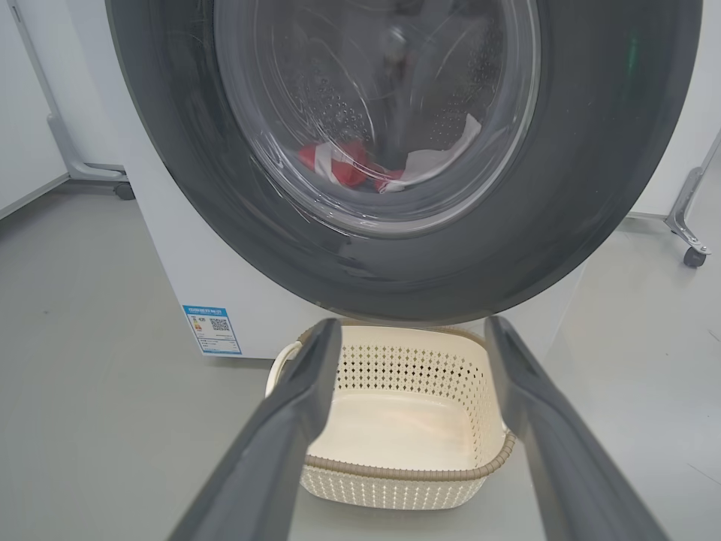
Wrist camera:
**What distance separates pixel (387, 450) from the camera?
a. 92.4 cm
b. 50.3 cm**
b

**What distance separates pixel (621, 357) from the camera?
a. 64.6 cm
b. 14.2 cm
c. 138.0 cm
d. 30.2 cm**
a

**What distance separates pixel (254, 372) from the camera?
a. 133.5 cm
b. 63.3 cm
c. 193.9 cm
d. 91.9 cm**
b

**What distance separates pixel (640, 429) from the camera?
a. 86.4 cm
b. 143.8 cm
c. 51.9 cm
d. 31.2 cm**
c

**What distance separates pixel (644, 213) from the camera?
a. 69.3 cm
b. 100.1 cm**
b

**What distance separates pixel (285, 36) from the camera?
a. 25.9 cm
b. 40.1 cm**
b

